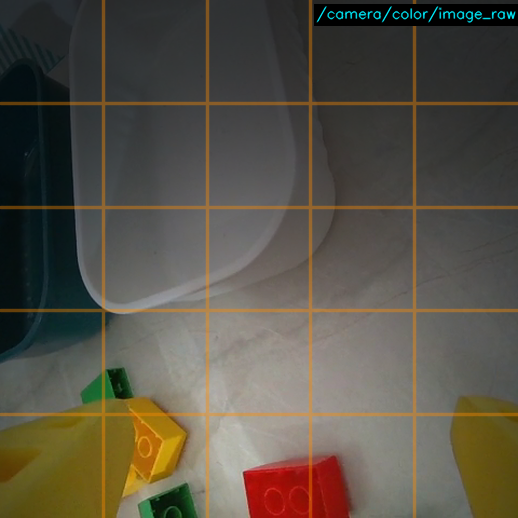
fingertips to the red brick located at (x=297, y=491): 13.9 cm
